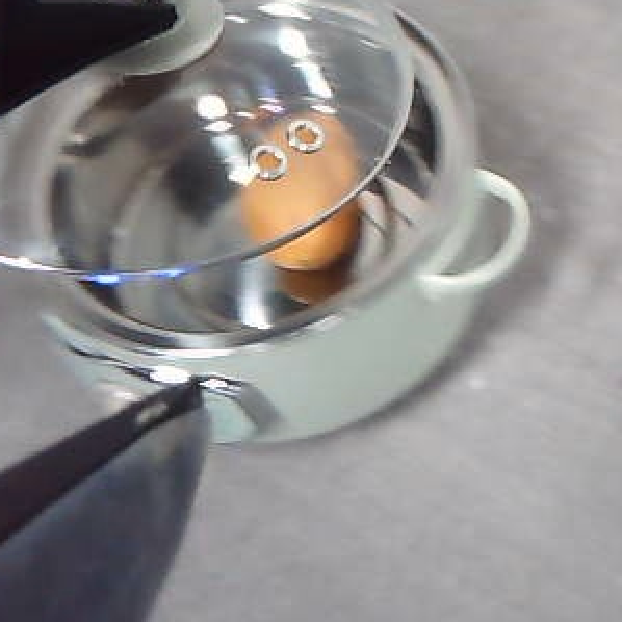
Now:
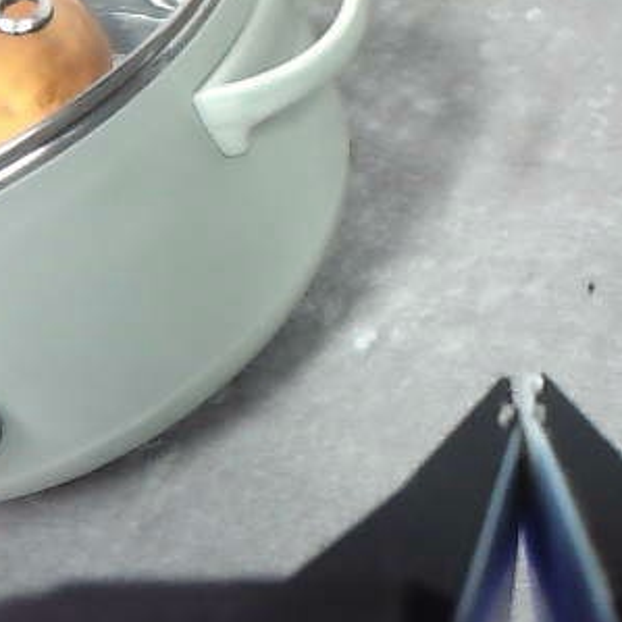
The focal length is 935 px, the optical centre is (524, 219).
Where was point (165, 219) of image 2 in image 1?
[394, 334]
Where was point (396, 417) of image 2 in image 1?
[489, 439]
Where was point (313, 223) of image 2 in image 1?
[464, 317]
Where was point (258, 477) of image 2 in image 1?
[404, 457]
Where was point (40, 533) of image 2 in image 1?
[276, 458]
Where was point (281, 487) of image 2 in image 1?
[417, 467]
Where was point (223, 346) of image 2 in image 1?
[402, 385]
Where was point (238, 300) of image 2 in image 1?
[416, 364]
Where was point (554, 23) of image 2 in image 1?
out of view
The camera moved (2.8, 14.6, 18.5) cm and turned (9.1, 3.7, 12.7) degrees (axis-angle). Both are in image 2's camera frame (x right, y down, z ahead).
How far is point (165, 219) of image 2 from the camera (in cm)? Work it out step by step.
In image 1: (394, 334)
Lens distortion: small
Corrected for the turn = (394, 334) rotated by (-9.1, -3.7, -12.7) degrees = (373, 524)
Parallax in y = 524 - 219 = 305 px
Pixels from centre = 524 - 219 = 305 px
Depth = (focal length * move down - pixels from centre * move ahead) / parallax = (935 * 14.6 - 305 * 18.5) / 305 = (13651 - 5642.5) / 305 = 8008.5 / 305 = 26.3 cm
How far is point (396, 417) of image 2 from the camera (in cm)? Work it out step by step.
In image 1: (489, 439)
Lens distortion: small
Corrected for the turn = (489, 439) rotated by (-9.1, -3.7, -12.7) degrees = (494, 612)
Parallax in y = 612 - 417 = 195 px
Pixels from centre = 612 - 219 = 393 px
Depth = (focal length * move down - pixels from centre * move ahead) / parallax = (935 * 14.6 - 393 * 18.5) / 195 = (13651 - 7270.5) / 195 = 6380.5 / 195 = 32.7 cm
